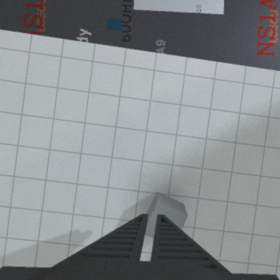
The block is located 0.033 metres from the end effector's fingertips.
